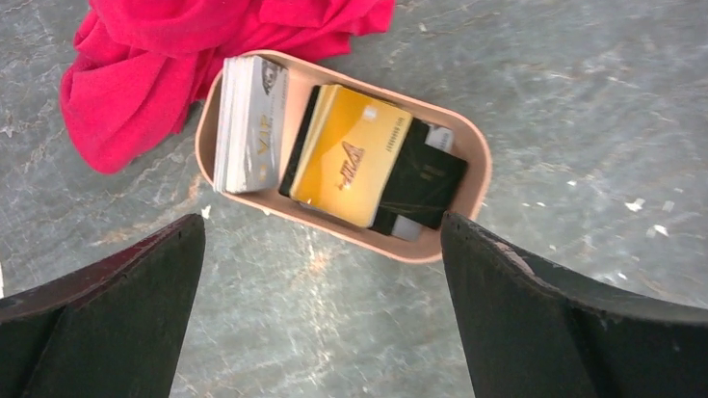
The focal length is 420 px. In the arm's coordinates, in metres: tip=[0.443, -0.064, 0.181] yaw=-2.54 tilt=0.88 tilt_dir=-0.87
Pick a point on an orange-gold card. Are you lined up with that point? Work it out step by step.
Orange-gold card: at (352, 152)
Spot straight below the gripper: (346, 193)
Gap right in the picture: about 0.004 m
Gap up in the picture: about 0.029 m
Picture right, in the arm's axes = (cos(yaw), sin(yaw)) = (cos(-2.54), sin(-2.54)) = (-0.824, -0.566)
Picture up, in the arm's axes = (-sin(yaw), cos(yaw)) = (0.566, -0.824)
Move = gap right * picture right + gap up * picture up = 0.004 * (-0.824, -0.566) + 0.029 * (0.566, -0.824) = (0.013, -0.026) m
Target = tip + move = (0.443, -0.064) + (0.013, -0.026) = (0.456, -0.090) m
Length of the move = sqrt(0.013^2 + (-0.026)^2) = 0.029 m
Lined up (within 0.02 m)? 0.029 >= 0.02, so no
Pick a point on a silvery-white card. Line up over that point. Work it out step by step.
Silvery-white card: at (270, 74)
Spot straight below the gripper: (346, 193)
Gap right in the picture: about -0.050 m
Gap up in the picture: about 0.081 m
Picture right, in the arm's axes = (cos(yaw), sin(yaw)) = (cos(-2.54), sin(-2.54)) = (-0.824, -0.566)
Picture up, in the arm's axes = (-sin(yaw), cos(yaw)) = (0.566, -0.824)
Move = gap right * picture right + gap up * picture up = -0.050 * (-0.824, -0.566) + 0.081 * (0.566, -0.824) = (0.087, -0.038) m
Target = tip + move = (0.443, -0.064) + (0.087, -0.038) = (0.530, -0.102) m
Length of the move = sqrt(0.087^2 + (-0.038)^2) = 0.095 m
Lined up before the move (within 0.02 m)? 0.095 >= 0.02, so no
